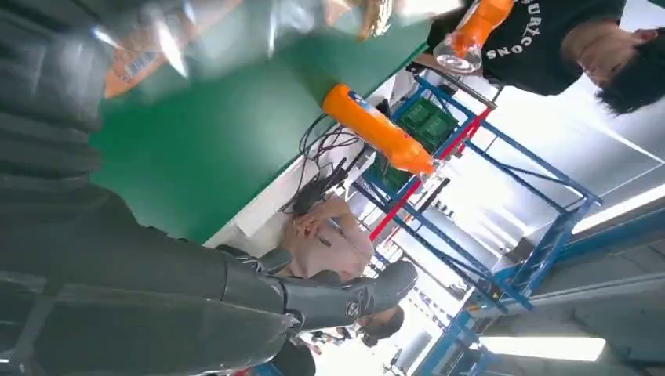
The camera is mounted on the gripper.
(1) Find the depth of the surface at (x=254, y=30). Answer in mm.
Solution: Roughly 487 millimeters.
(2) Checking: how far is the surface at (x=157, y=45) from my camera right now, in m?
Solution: Its depth is about 0.306 meters.
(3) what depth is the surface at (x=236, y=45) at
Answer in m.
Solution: It's 0.482 meters away.
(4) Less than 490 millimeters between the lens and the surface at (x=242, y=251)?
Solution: No.
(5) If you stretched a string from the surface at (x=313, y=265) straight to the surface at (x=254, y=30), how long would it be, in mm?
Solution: They're about 936 millimeters apart.
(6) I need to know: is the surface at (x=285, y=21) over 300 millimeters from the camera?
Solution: Yes.
